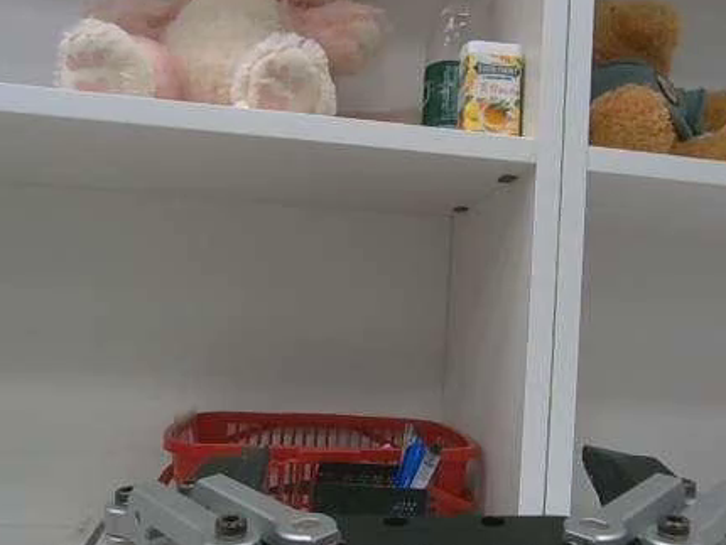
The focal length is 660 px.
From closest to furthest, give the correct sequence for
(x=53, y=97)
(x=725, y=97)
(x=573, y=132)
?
(x=53, y=97) → (x=573, y=132) → (x=725, y=97)

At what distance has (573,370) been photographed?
1.483 ft

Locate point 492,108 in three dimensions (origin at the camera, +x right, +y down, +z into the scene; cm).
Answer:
(9.6, -12.1, 49.3)

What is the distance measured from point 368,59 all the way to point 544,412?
327 millimetres

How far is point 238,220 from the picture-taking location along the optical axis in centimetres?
66.9

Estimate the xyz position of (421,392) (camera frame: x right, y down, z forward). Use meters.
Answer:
(0.061, 0.125, 0.678)

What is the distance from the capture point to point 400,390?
0.676 metres

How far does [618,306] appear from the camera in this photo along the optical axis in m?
0.713

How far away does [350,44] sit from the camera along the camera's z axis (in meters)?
0.557

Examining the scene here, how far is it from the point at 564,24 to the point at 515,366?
0.247 metres

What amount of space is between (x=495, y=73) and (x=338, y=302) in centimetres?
28.3

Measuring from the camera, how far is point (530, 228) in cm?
46.1

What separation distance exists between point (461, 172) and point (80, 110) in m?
0.264

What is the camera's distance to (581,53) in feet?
1.542

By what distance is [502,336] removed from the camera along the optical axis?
1.664ft

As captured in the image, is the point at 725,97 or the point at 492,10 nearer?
the point at 492,10

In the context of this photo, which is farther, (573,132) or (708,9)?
(708,9)

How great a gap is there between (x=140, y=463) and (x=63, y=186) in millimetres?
277

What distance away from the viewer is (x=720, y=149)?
1.783 ft

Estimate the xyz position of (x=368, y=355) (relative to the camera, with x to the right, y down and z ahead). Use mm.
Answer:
(7, 85, 675)

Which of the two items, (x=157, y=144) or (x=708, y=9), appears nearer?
(x=157, y=144)

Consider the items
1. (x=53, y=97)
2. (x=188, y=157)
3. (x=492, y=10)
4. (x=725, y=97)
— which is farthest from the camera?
(x=725, y=97)

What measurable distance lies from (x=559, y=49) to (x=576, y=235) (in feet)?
0.435
